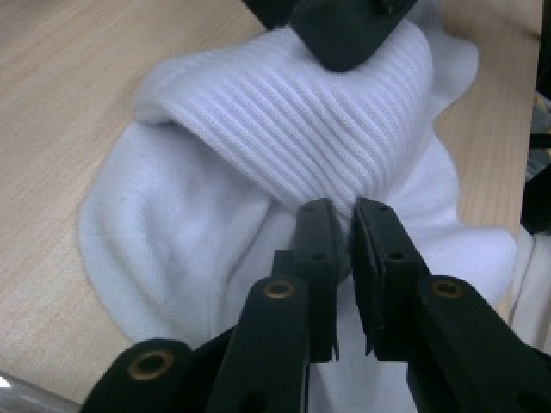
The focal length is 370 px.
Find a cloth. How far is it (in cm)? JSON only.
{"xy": [262, 133], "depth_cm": 9.0}
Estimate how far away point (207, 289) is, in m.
0.09
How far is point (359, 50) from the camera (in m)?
0.09
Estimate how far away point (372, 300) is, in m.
0.08
